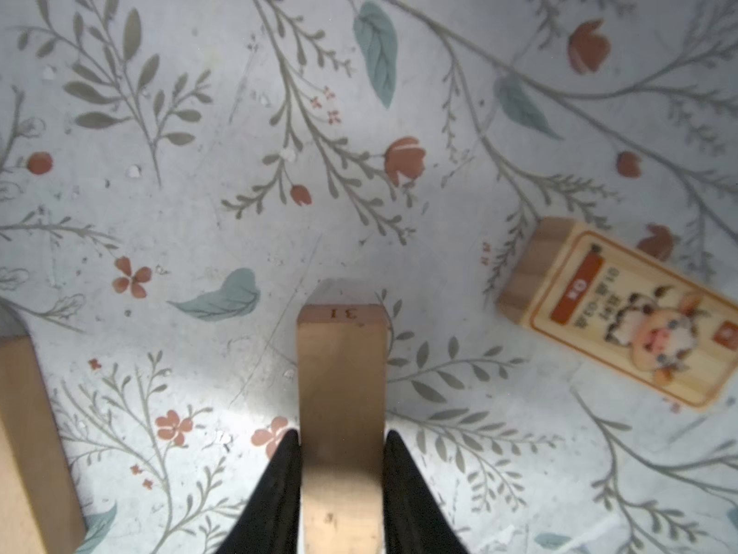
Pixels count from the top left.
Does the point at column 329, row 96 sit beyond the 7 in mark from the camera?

no

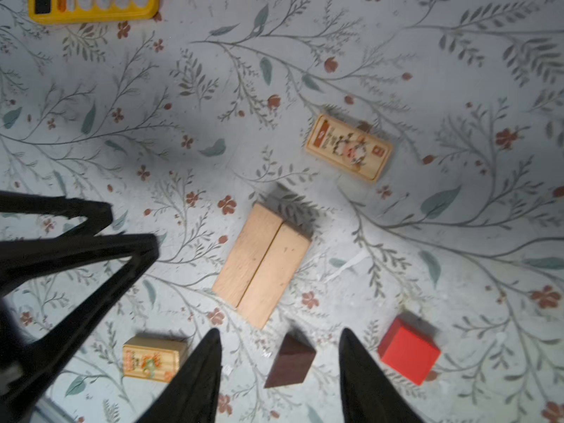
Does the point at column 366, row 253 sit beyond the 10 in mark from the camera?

no

